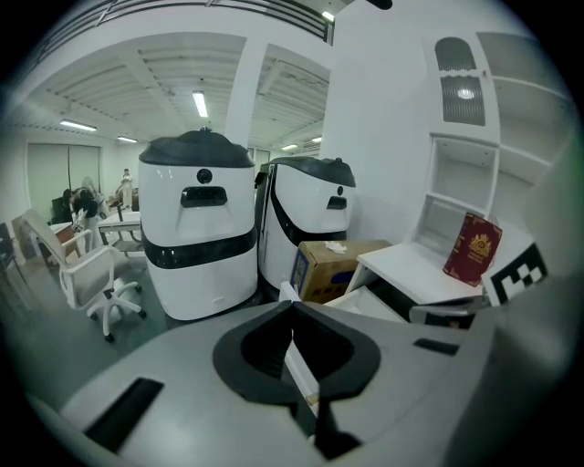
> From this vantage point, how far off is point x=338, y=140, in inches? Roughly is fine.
45 in
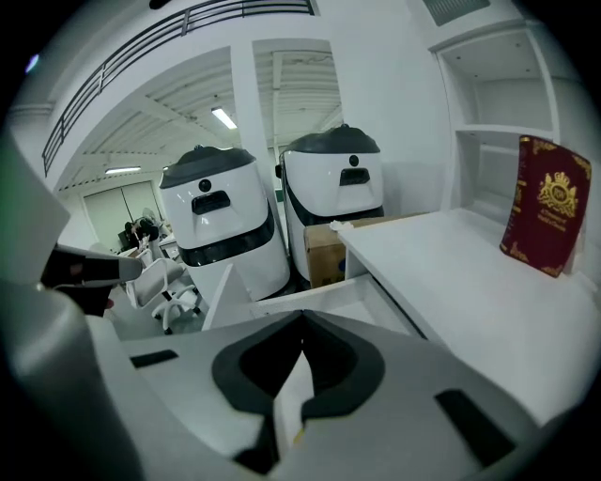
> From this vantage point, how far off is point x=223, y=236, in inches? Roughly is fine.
24 in
